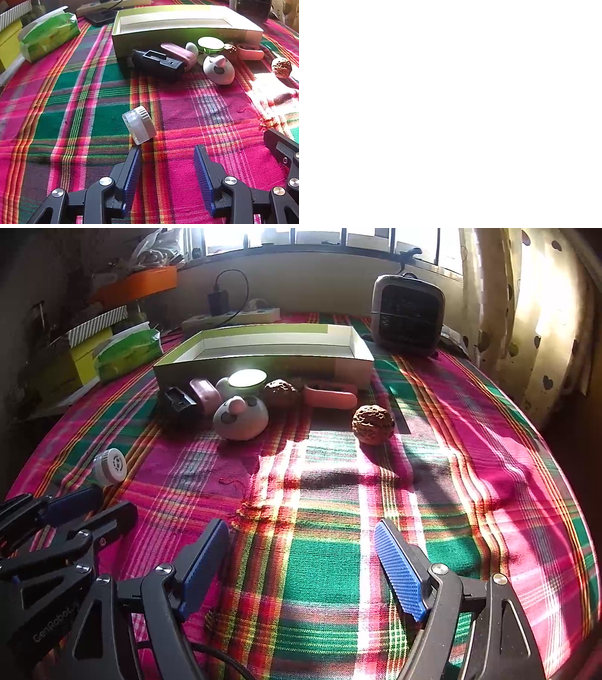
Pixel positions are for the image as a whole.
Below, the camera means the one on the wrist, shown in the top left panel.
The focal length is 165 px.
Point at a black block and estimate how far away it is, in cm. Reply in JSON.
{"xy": [159, 65], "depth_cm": 17.7}
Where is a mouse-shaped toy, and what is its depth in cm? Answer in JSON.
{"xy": [218, 70], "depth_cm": 17.2}
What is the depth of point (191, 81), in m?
0.184
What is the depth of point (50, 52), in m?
0.259
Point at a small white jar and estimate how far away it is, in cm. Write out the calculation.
Location: (139, 125)
Opposite edges: (132, 109), (147, 140)
Apparent size = √((147 - 132)² + (140 - 109)²) = 34 px
True size ≈ 2.6 cm
Depth = focal length × true size / apparent size = 165 × 2.6 / 34 = 12.6 cm
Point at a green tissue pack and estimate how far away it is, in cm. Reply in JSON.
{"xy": [50, 33], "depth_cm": 24.8}
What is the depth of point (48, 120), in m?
0.149
